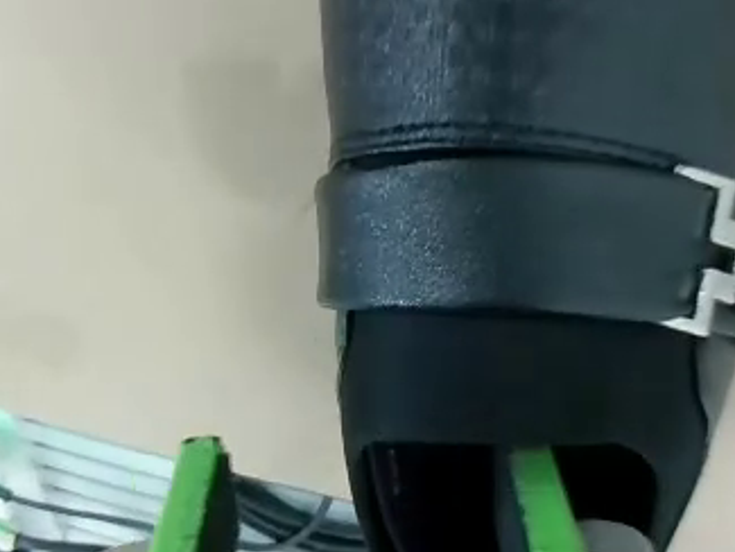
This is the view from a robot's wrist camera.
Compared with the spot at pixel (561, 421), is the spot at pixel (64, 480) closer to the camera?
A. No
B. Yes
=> A
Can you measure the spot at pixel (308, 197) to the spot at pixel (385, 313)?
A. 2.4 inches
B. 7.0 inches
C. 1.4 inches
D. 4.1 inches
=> D
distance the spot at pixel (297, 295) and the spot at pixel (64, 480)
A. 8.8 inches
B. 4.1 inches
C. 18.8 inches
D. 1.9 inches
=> C
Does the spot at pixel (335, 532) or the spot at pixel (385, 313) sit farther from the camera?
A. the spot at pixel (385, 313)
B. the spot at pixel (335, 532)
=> B
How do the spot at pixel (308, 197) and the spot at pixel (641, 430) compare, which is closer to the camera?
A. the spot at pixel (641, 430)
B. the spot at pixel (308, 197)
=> A
